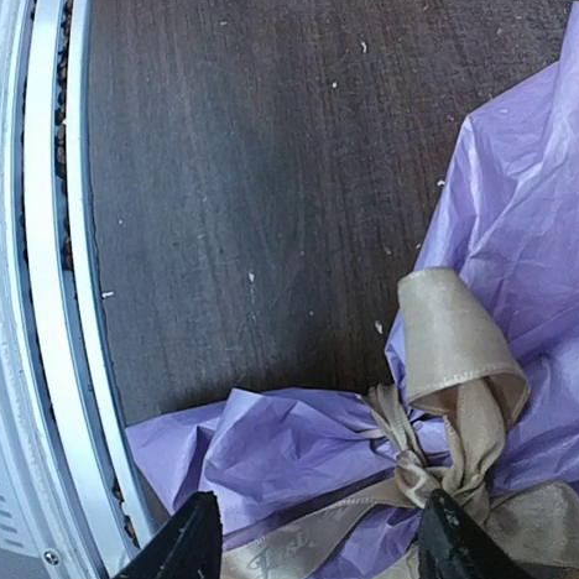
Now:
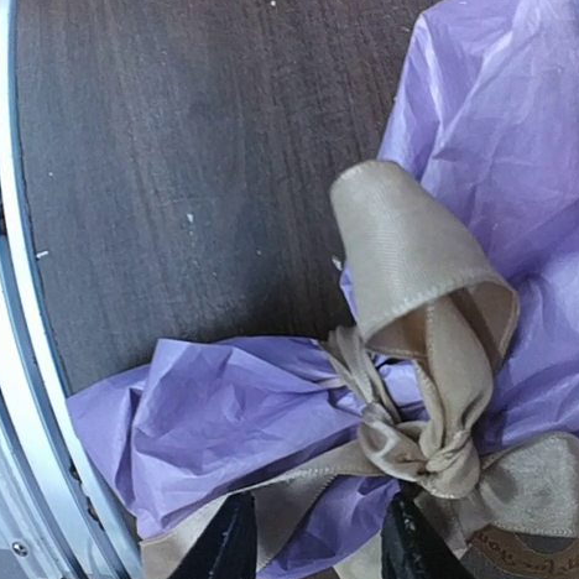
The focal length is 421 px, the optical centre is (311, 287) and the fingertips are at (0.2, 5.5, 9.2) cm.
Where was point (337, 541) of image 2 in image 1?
[365, 564]
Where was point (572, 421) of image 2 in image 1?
[568, 473]
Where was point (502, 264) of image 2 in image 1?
[520, 347]
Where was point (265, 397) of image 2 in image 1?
[315, 440]
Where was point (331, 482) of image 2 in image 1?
[367, 512]
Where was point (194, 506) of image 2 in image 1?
[251, 528]
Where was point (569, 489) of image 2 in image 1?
[561, 528]
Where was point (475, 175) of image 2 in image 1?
[503, 272]
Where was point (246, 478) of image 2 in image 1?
[298, 506]
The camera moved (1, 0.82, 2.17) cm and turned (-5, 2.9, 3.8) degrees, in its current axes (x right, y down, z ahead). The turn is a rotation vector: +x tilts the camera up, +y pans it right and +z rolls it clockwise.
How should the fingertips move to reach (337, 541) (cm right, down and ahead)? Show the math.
In image 1: (365, 564)
Lens distortion: too large to triangulate
Estimated depth: about 10.6 cm
Right of the camera: about 0.7 cm
Down from the camera: about 7.3 cm
From the fingertips = (right, down, depth) - fingertips = (0.7, 7.3, 10.6) - (0.2, 5.5, 9.2) = (0.5, 1.8, 1.4) cm
Between the fingers? no
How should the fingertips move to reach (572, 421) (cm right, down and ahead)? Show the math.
In image 1: (568, 473)
Lens distortion: too large to triangulate
Estimated depth: about 9.0 cm
Right of the camera: about 6.7 cm
Down from the camera: about 3.4 cm
From the fingertips = (right, down, depth) - fingertips = (6.7, 3.4, 9.0) - (0.2, 5.5, 9.2) = (6.5, -2.1, -0.2) cm
Between the fingers? no
